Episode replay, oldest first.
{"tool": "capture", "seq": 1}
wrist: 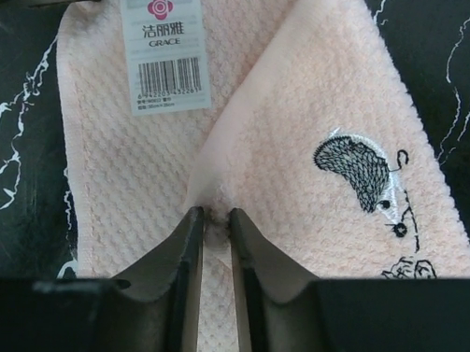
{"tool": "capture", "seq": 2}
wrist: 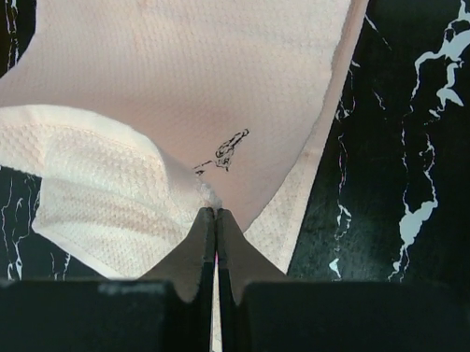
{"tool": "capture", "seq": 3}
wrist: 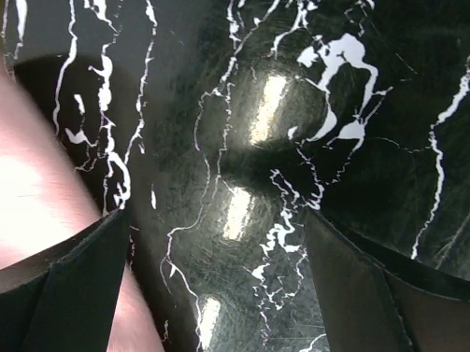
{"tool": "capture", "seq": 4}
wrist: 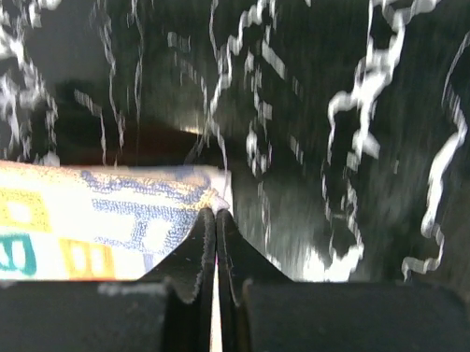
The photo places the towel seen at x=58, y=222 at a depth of 0.15 m.
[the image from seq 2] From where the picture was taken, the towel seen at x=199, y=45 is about 0.24 m away.
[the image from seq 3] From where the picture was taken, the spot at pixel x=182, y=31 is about 0.16 m away.
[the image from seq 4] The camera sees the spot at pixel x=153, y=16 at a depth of 0.20 m.
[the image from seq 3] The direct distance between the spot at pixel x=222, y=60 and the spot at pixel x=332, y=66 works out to 0.05 m.
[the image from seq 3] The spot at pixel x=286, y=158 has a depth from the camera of 0.16 m.
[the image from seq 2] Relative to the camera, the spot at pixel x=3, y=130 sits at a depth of 0.22 m.
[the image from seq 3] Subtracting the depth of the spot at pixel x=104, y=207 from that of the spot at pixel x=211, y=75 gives -0.05 m.
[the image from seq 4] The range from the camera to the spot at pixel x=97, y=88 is 0.21 m.
